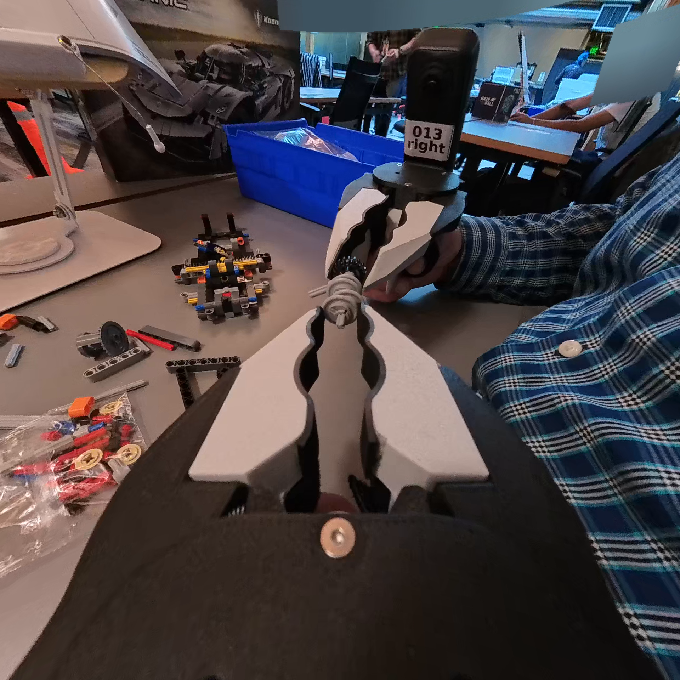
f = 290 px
Prompt: Estimate the true distance between the spot at pixel 450,125 and the spot at pixel 237,252.
Response: 10.1 inches

Prompt: Which is closest to the camera between the spot at pixel 237,252 and the spot at pixel 518,147?
Response: the spot at pixel 237,252

Prompt: Of the two, the spot at pixel 199,466 and the spot at pixel 274,226, which one is farther back?
Response: the spot at pixel 274,226

Prompt: How far away does the spot at pixel 450,125 sit from the point where this was shot?
Response: 8.6 inches

Prompt: Need the farther of the spot at pixel 19,444 and the spot at pixel 63,151 from the camera.
Response: the spot at pixel 63,151

